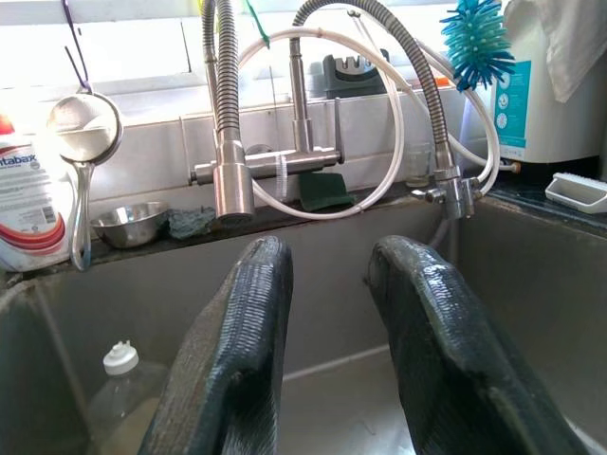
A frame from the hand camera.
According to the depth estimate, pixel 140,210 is 45.5cm from the camera.
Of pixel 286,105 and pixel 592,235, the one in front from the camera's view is pixel 592,235.
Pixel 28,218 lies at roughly 37.8cm from the camera.
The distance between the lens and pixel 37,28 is 41.0cm.
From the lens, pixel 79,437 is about 41.3cm away.
